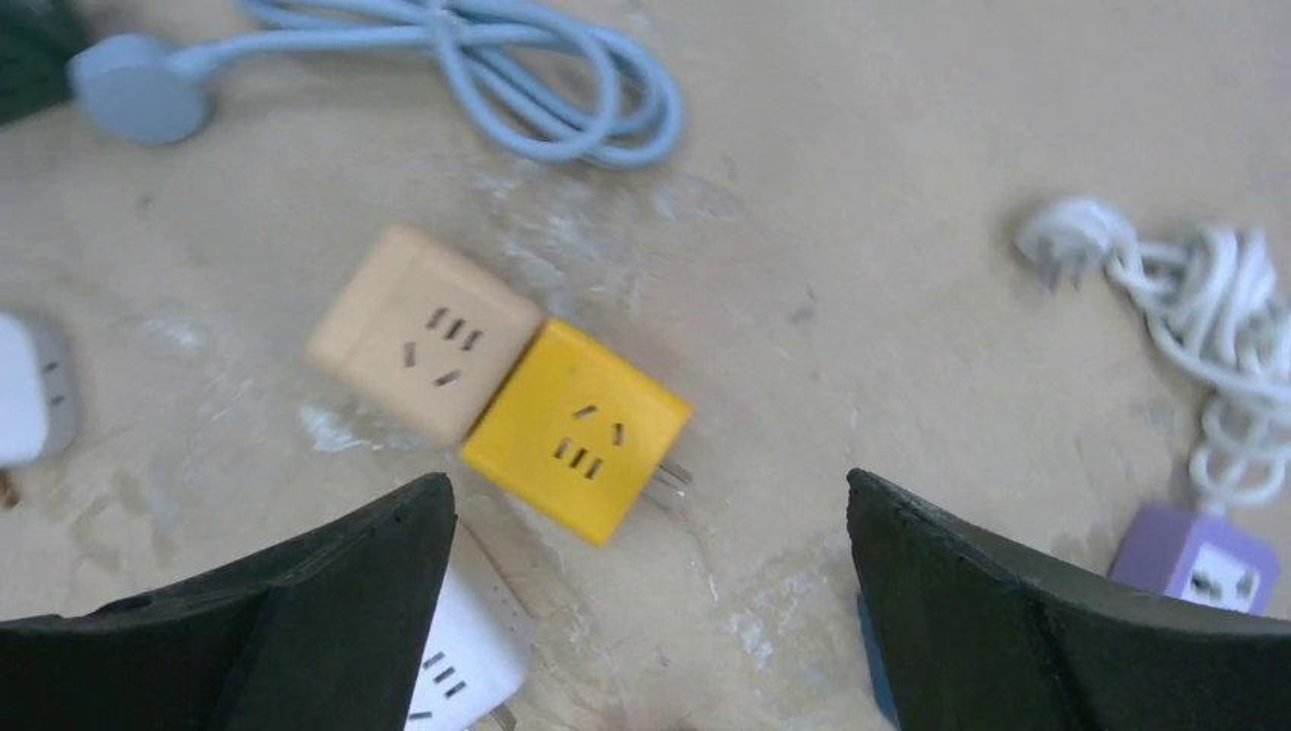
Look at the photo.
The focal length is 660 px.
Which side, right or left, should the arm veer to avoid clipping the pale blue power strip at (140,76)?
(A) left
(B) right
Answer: B
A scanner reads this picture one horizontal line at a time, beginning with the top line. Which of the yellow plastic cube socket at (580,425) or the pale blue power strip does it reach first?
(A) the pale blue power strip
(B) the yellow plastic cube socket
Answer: A
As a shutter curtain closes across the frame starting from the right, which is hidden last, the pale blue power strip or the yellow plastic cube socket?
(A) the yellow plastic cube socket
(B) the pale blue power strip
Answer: B
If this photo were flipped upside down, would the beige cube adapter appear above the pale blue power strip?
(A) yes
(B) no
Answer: A
